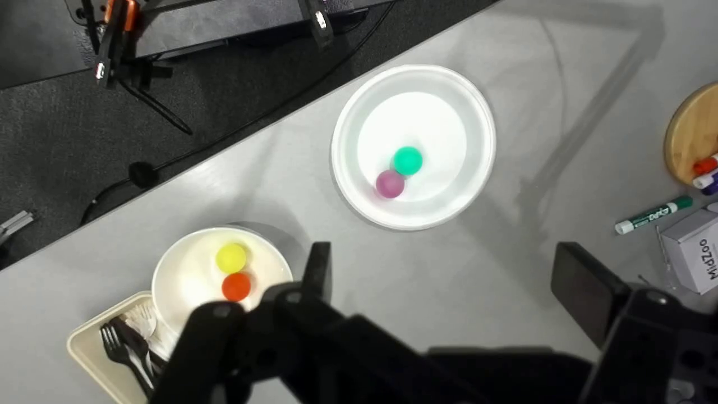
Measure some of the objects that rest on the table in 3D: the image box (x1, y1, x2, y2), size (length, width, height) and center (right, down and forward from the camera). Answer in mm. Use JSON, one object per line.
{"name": "white bowl", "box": [331, 65, 496, 231], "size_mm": [217, 215, 28], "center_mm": [74, -70, 563]}

